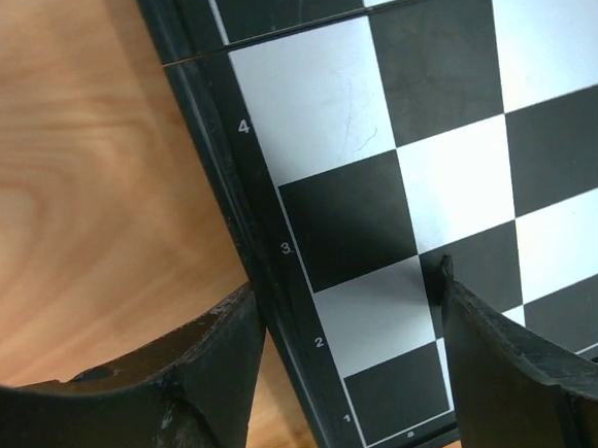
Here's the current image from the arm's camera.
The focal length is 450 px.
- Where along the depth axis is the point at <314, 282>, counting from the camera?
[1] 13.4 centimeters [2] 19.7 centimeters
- [1]
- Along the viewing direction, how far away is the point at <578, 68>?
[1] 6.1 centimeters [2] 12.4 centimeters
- [2]
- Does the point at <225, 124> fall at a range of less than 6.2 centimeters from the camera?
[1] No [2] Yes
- [1]
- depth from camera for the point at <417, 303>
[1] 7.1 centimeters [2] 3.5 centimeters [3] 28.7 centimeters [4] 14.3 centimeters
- [4]
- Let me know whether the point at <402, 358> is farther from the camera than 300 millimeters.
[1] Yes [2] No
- [2]
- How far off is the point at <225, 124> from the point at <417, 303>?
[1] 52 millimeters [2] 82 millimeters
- [2]
